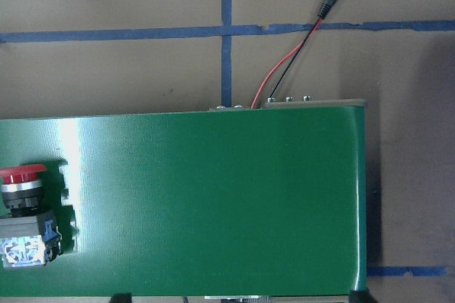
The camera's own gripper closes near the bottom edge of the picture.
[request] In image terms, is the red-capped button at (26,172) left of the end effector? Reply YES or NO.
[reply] YES
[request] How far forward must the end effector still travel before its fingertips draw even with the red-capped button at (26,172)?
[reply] It's 129mm.
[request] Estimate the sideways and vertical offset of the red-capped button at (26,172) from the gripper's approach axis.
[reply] You'd move 161mm to the left and 43mm up.
